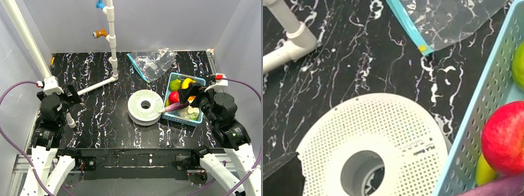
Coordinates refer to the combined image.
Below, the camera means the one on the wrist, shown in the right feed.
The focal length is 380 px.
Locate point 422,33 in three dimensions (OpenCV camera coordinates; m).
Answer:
(0.044, -0.095, 0.570)

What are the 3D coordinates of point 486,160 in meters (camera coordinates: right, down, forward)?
(0.092, 0.062, 0.370)

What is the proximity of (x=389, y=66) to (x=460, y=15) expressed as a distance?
12.8 centimetres

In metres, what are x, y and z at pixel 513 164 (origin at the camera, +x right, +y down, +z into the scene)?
(0.109, 0.060, 0.340)

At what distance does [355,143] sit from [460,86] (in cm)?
15.9

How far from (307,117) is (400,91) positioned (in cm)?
15.0

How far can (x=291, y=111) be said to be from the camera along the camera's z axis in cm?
60.2

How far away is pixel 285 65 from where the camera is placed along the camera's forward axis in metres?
0.656

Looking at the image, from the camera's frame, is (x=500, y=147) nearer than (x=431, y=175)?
Yes

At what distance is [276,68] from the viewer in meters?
0.660

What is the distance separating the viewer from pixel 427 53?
0.541m

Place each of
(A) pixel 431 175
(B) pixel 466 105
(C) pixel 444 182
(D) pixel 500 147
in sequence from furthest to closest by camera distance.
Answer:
(B) pixel 466 105 → (A) pixel 431 175 → (C) pixel 444 182 → (D) pixel 500 147

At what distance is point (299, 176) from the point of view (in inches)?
5.78

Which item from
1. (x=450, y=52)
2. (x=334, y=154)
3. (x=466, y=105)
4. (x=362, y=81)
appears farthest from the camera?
(x=362, y=81)

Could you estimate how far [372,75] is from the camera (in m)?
0.572

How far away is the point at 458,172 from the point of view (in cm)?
39.0

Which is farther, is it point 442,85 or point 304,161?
point 442,85

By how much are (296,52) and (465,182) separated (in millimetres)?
365

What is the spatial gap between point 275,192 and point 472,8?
48.8cm

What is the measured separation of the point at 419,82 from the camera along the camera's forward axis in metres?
0.533

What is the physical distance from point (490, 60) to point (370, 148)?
16.4cm

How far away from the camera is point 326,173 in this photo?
0.443 metres

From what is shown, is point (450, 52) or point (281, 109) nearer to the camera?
point (450, 52)
